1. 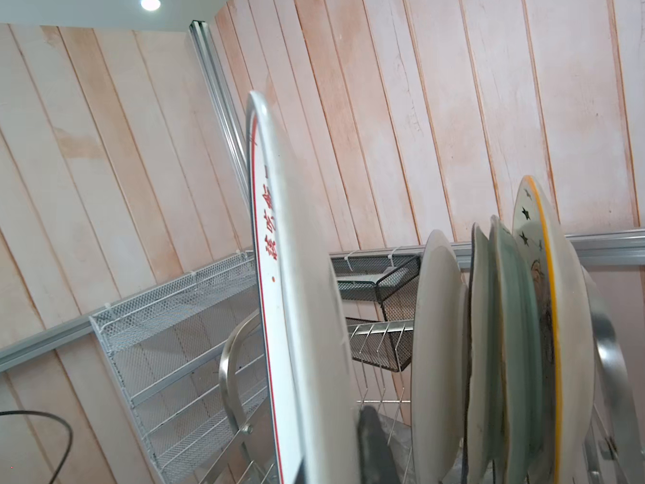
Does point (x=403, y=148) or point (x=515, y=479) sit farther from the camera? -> Farther: point (x=403, y=148)
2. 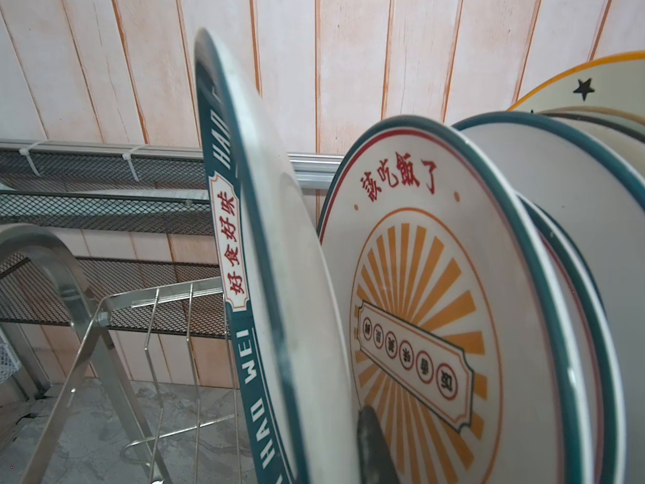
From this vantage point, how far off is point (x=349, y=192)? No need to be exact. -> Somewhere near 19 cm.
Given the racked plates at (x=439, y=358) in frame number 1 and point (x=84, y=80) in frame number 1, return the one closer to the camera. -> The racked plates at (x=439, y=358) in frame number 1 sits closer.
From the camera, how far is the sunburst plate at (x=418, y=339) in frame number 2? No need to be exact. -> That's 14 cm.
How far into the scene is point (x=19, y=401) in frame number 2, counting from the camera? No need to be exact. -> 55 cm or so.
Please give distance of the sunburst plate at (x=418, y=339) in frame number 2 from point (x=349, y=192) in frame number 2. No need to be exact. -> Around 9 cm, point to point.
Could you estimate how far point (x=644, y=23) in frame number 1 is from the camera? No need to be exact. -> 30 cm from the camera.
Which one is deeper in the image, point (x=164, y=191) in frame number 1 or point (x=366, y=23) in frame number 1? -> Point (x=164, y=191) in frame number 1 is deeper.
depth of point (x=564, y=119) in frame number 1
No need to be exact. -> I'd say 36 cm.
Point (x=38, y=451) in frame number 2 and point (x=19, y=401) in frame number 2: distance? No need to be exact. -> Roughly 56 cm in a straight line.
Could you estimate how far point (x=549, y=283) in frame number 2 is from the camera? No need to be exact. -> 7 cm, roughly.
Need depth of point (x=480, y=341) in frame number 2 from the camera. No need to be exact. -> About 11 cm.
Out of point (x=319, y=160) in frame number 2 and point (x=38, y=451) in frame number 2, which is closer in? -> Point (x=38, y=451) in frame number 2 is nearer the lens.
